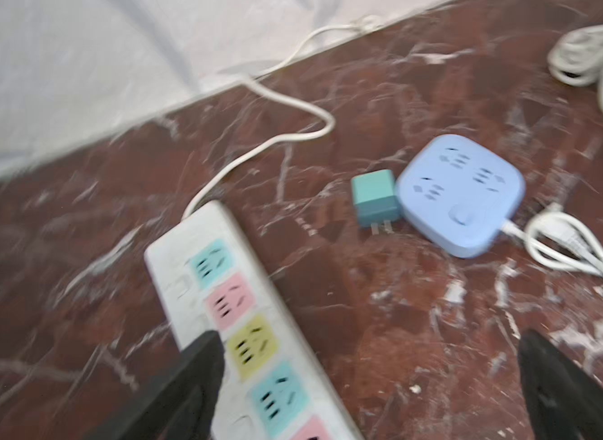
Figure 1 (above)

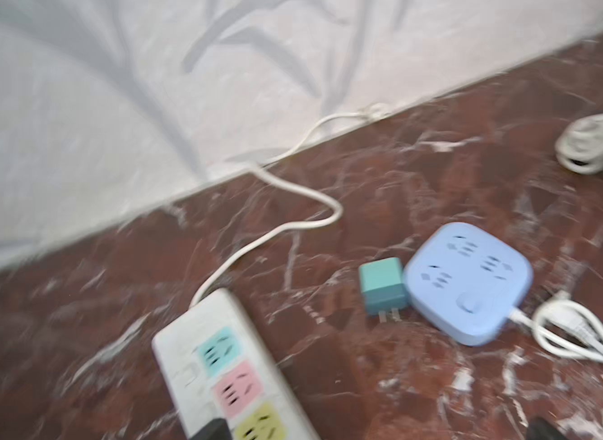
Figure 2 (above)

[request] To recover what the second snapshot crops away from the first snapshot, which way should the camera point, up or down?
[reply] Down
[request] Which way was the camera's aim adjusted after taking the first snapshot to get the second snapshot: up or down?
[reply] Up
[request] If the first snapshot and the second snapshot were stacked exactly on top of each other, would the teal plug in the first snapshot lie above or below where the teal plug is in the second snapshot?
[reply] Above
